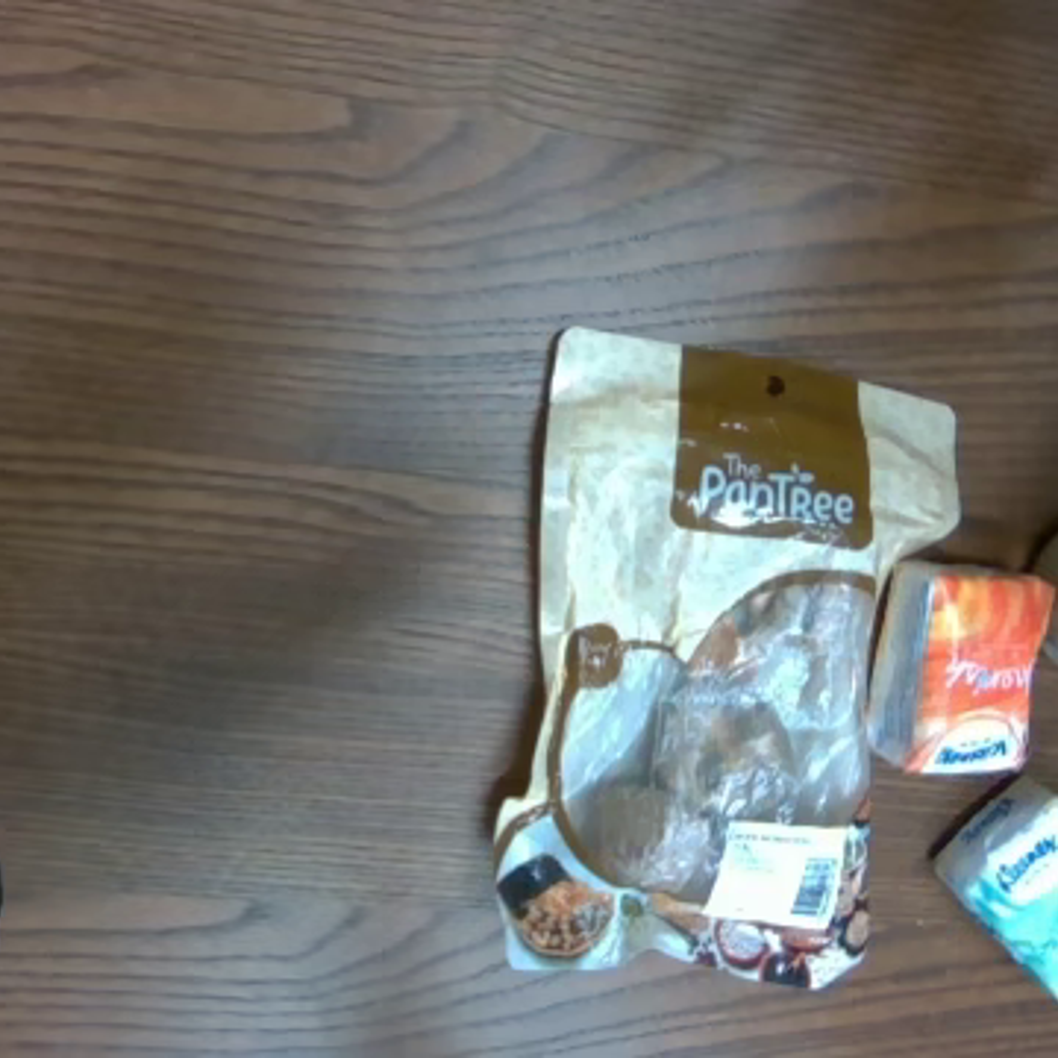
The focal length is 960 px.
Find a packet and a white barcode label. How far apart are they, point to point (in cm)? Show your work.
Packet: at (747, 471), depth ≈ 32.0 cm
White barcode label: at (780, 871), depth ≈ 33.6 cm
Difference in the image plane ≈ 14.1 cm
Depth difference = 33.6 − 32.0 = 1.6 cm
Straight-line distance = √(difference in the image plane² + depth difference²) = √(14.1² + 1.6²) = 14.2 cm
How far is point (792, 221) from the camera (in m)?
0.34
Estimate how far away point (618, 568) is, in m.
0.33
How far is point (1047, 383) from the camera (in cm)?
35.7
